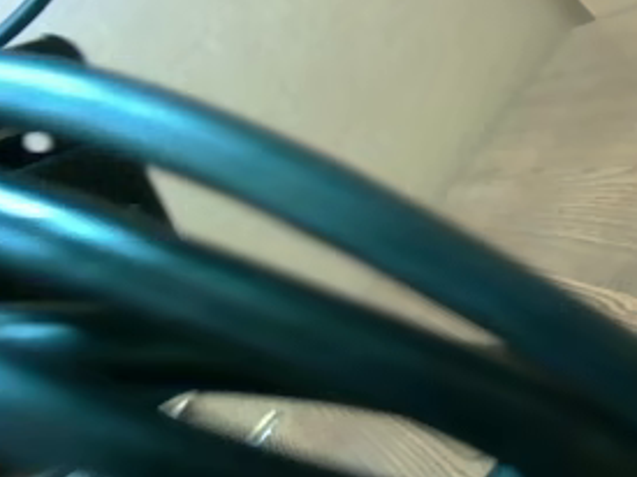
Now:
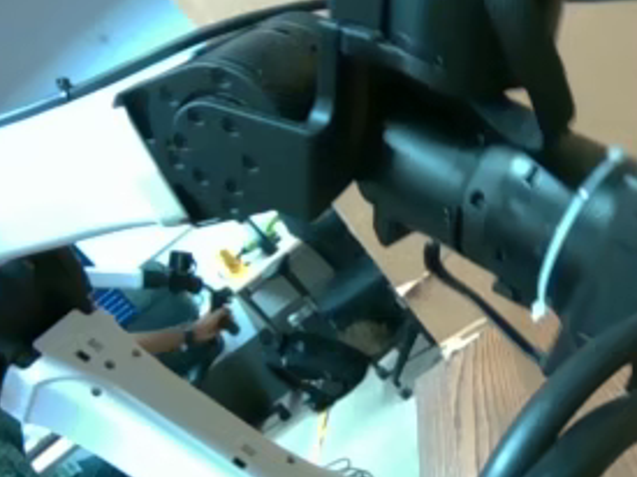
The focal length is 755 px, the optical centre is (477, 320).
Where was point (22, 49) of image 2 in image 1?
out of view
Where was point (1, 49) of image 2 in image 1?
out of view
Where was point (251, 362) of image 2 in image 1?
out of view
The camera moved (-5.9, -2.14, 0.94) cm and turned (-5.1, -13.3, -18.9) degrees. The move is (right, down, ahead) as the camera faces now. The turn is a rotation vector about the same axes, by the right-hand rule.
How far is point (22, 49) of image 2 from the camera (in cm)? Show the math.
Same point in image 1: out of view, so can't triangulate
Depth: about 322.1 cm
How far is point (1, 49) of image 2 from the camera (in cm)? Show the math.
Same point in image 1: out of view, so can't triangulate
Depth: about 321.3 cm
